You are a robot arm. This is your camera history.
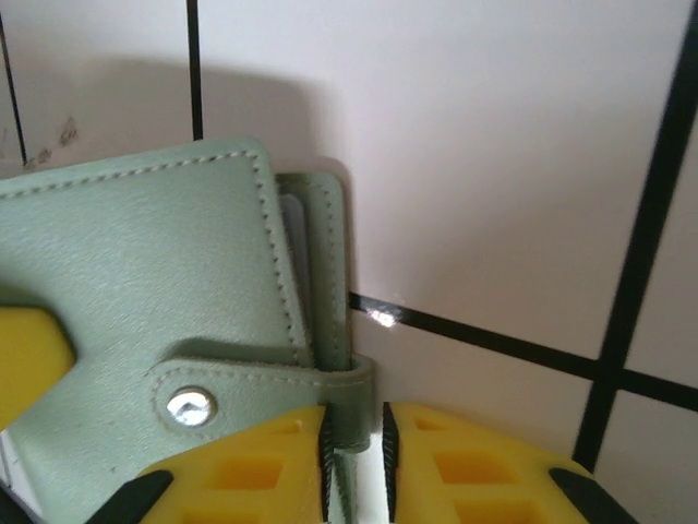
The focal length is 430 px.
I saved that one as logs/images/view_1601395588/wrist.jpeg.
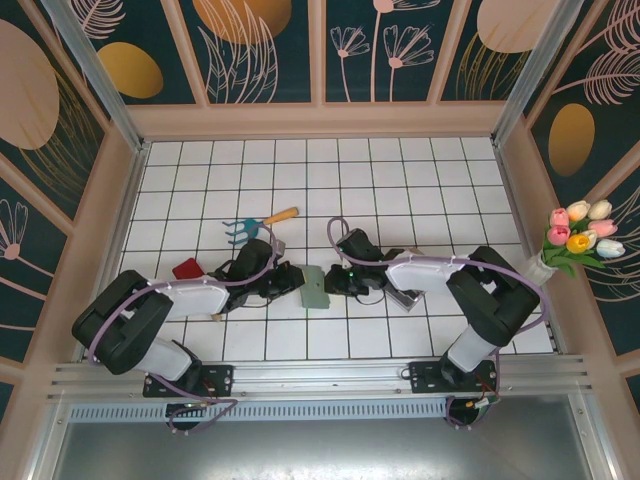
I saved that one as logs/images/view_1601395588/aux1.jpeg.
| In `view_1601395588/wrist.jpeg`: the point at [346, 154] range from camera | 89 mm |
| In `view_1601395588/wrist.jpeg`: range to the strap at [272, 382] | 90 mm |
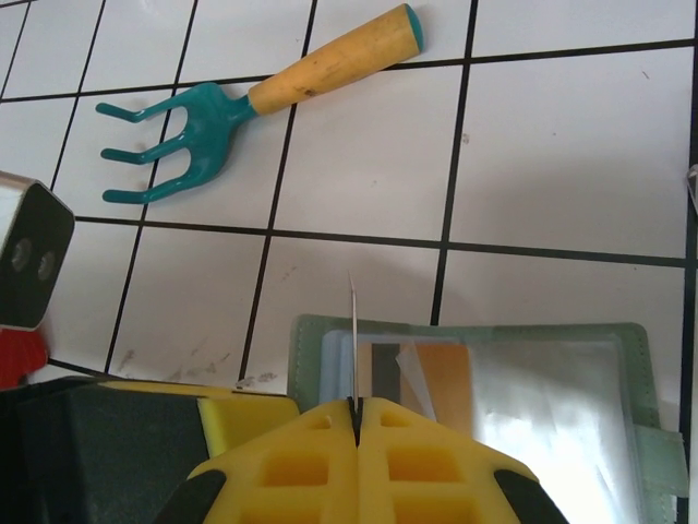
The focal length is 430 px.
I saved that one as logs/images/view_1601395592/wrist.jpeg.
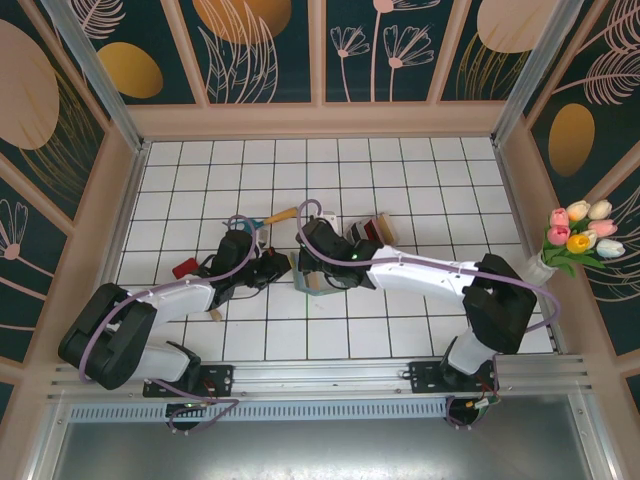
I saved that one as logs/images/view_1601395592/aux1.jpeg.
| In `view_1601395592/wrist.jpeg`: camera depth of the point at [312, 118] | 253 mm |
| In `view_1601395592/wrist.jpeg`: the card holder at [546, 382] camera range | 182 mm |
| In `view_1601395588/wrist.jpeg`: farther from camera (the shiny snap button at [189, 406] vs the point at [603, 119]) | The shiny snap button at [189, 406] |
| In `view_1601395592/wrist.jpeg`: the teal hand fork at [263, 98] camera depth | 248 mm |
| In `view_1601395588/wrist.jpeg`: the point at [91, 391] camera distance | 99 mm |
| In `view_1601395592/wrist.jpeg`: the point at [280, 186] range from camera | 251 mm |
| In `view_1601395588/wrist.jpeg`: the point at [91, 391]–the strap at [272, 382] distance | 45 mm |
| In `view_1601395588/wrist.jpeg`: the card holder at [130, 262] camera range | 88 mm |
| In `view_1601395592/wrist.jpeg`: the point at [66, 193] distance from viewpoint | 318 mm |
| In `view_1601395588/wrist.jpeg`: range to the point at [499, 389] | 83 mm |
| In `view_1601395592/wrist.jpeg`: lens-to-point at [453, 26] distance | 232 mm |
